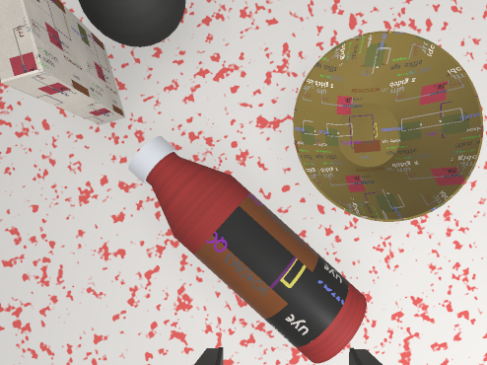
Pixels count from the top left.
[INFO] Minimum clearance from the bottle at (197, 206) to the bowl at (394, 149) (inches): 1.2
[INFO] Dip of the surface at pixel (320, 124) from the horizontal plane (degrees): 44
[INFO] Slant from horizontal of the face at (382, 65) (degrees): 45
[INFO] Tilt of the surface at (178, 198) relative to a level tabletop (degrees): 25
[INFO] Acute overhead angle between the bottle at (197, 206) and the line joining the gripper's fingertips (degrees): 42
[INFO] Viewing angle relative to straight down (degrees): 2
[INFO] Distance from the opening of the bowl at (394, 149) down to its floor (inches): 1.4
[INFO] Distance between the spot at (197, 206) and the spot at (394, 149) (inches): 5.9
